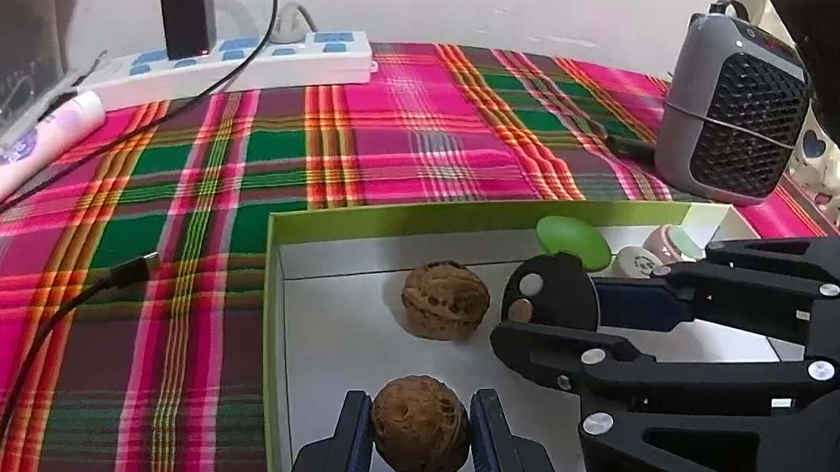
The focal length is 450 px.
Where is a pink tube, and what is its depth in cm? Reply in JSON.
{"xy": [83, 112], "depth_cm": 24.0}
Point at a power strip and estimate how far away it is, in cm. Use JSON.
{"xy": [328, 56], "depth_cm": 31.3}
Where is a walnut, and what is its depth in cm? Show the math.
Pixel: (447, 298)
Endpoints: (402, 300), (489, 300)
Size in the image = 489 - 402 = 87 px
True size: about 3.2 cm
Distance from the camera = focal length * true size / size in the image = 450 * 3.2 / 87 = 16.6 cm
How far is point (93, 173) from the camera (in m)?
0.226
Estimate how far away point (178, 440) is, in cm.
13.1
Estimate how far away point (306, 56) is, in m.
0.310
